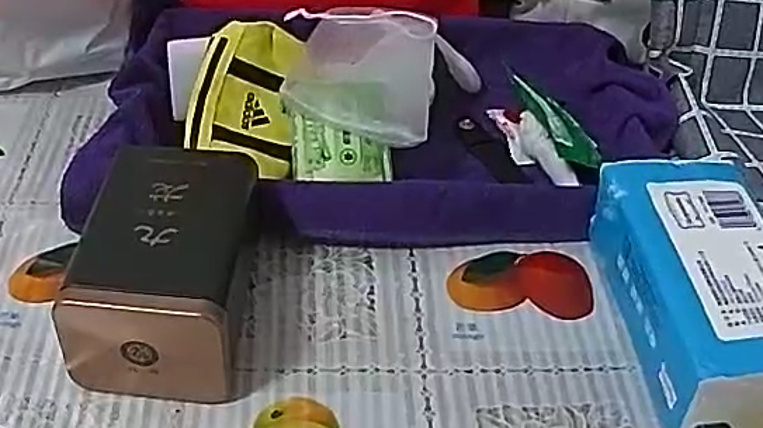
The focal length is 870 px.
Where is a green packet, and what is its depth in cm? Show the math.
Pixel: (340, 149)
Opposite edges: (292, 145), (381, 145)
Size in the image = 381 − 292 = 89 px
Physical size ≈ 5.2 cm
Distance from the camera = focal length × physical size / size in the image = 870 × 5.2 / 89 = 50.8 cm
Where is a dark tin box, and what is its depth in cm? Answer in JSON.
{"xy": [159, 271], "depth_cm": 38.9}
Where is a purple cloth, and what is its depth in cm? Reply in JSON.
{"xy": [427, 190], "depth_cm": 48.4}
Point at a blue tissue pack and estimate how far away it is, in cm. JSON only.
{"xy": [714, 295], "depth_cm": 39.3}
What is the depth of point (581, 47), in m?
0.64
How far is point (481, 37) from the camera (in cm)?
64.5
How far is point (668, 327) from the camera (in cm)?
39.0
